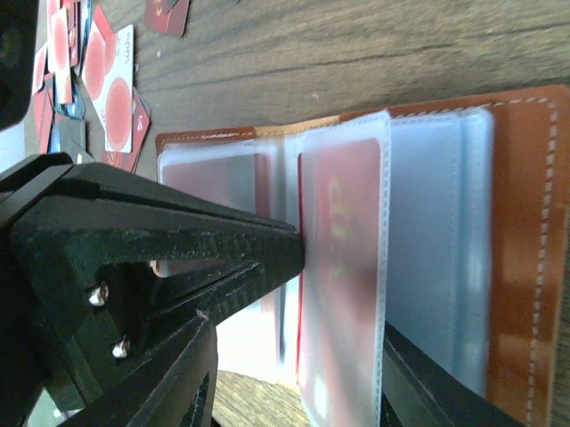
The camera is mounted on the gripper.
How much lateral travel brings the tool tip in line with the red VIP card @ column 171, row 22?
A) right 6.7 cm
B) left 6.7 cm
B) left 6.7 cm
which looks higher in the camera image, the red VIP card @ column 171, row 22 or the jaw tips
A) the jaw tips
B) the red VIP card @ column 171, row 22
B) the red VIP card @ column 171, row 22
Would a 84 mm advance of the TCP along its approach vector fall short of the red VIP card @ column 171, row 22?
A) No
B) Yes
B) Yes
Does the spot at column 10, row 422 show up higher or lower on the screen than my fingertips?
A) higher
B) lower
B) lower
